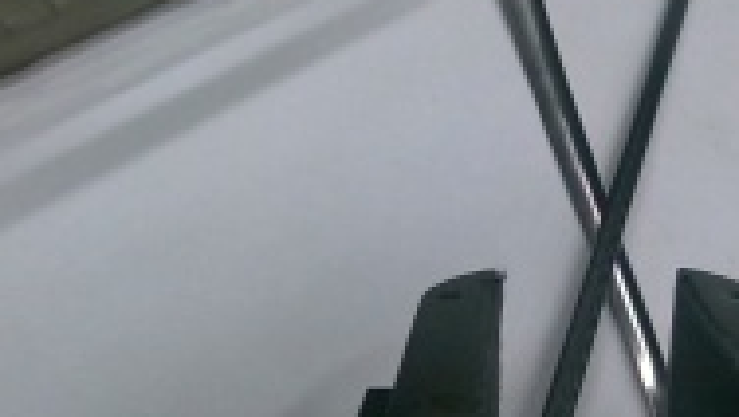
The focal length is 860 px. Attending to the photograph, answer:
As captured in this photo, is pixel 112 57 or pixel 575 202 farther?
pixel 112 57

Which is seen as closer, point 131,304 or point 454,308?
point 454,308

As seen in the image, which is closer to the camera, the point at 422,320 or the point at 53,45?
the point at 422,320

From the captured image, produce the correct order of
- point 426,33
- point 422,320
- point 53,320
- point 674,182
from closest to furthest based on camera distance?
point 422,320, point 53,320, point 674,182, point 426,33

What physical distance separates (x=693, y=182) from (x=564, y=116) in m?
0.031

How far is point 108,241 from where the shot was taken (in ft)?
0.535

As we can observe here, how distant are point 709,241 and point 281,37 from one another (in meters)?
0.103

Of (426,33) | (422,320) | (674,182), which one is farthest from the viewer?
(426,33)

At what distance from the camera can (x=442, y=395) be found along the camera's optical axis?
0.252ft

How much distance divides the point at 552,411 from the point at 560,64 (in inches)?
3.40

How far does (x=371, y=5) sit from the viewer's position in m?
0.205

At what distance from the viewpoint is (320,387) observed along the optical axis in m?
0.145

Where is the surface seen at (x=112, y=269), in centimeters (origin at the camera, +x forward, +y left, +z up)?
(15.9, 4.4, -1.1)

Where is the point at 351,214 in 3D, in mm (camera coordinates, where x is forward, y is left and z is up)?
(167, 3, -1)

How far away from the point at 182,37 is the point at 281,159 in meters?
0.041

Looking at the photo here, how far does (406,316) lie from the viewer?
0.502ft

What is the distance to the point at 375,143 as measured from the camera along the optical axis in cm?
17.9

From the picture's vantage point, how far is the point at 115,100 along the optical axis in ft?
0.607

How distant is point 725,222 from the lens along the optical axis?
167 millimetres

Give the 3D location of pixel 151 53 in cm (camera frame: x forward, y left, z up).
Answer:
(19.3, 4.5, 3.2)

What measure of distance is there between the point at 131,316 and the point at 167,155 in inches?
1.44

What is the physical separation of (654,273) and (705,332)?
7.8 cm

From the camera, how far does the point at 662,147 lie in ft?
0.589
